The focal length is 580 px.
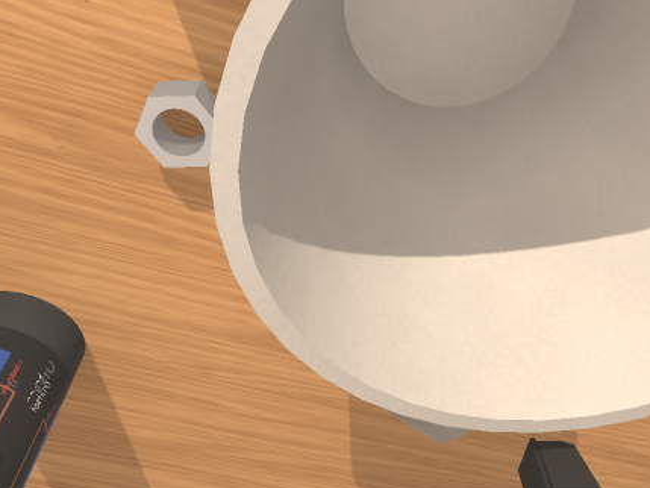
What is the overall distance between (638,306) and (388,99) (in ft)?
0.239

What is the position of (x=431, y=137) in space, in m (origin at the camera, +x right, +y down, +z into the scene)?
(0.025, -0.025, 0.134)

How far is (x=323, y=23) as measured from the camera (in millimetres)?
104

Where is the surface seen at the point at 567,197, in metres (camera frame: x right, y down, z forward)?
(0.047, -0.009, 0.112)

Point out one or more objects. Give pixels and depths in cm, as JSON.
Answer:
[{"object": "nut", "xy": [164, 135], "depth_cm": 14.9}, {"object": "cup", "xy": [479, 173], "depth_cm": 12.5}]

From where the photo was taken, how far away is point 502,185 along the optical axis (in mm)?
121

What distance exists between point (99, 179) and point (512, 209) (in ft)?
0.368

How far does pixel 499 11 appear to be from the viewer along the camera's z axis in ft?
0.425

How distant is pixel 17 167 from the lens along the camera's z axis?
16.1 centimetres

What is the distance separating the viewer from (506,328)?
0.318 ft

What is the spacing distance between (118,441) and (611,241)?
0.685ft

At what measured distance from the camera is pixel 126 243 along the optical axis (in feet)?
0.579

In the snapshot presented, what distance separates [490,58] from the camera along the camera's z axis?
136 mm

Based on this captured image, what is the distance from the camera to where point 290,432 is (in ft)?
0.767

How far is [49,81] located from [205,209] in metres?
0.052
